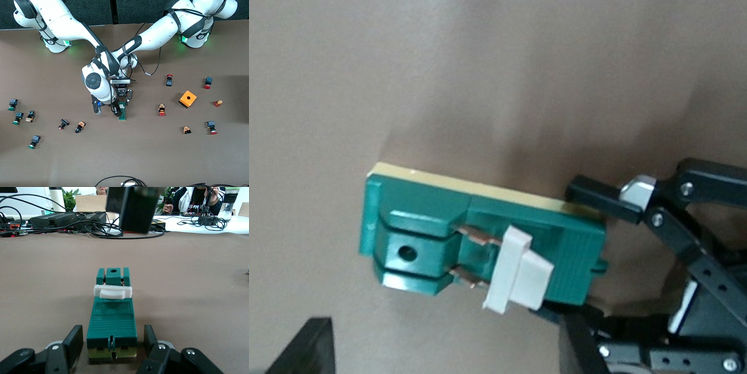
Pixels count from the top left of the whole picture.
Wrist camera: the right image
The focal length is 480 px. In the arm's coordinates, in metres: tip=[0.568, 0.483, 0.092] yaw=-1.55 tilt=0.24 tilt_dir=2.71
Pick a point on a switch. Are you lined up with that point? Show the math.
Switch: pixel (478, 241)
Where the gripper would land: (471, 251)
Error right in the picture ~ 0.004 m
Error up in the picture ~ 0.010 m
Picture right, in the arm's axes = (cos(yaw), sin(yaw)) = (cos(-1.55), sin(-1.55)) = (0.021, -1.000)
Picture up, in the arm's axes = (-sin(yaw), cos(yaw)) = (1.000, 0.021)
Move = error right * picture right + error up * picture up = 0.004 * (0.021, -1.000) + 0.010 * (1.000, 0.021) = (0.010, -0.004) m
Target = tip + move = (0.568, 0.483) + (0.010, -0.004) = (0.578, 0.479) m
Distance to move = sqrt(0.010**2 + (-0.004)**2) = 0.011 m
Lined up (within 0.02 m)? 0.011 < 0.02, so yes
